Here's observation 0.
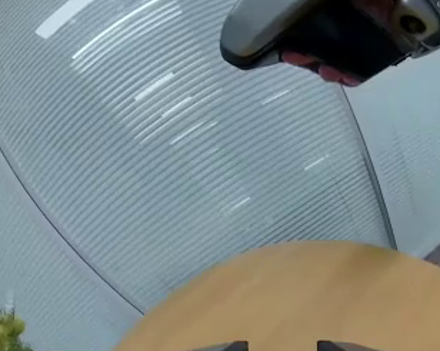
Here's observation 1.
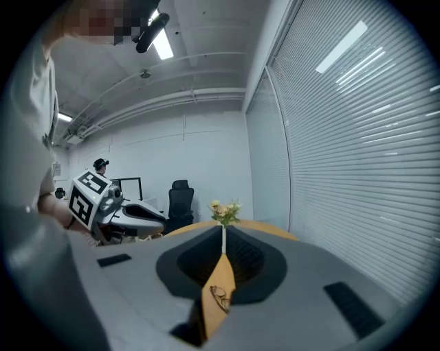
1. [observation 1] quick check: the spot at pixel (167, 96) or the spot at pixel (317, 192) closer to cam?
The spot at pixel (317, 192).
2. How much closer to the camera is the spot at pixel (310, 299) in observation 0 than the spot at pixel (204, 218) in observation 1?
1.858 m.
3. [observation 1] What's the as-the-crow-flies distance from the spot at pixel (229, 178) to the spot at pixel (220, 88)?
~1.797 m.
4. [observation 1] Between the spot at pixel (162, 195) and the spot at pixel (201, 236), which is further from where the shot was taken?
The spot at pixel (162, 195).
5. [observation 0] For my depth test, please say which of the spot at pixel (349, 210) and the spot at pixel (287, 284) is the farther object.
The spot at pixel (349, 210).
